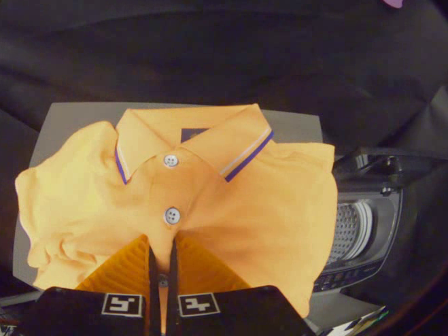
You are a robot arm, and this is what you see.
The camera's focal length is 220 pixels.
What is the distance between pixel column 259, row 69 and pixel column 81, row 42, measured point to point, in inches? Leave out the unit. 22.3
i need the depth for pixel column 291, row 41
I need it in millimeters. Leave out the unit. 521
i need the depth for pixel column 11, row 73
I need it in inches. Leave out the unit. 16.8
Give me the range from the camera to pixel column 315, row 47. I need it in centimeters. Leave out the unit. 54.3
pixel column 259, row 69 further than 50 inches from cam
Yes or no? no
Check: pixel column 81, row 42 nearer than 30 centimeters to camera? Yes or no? no
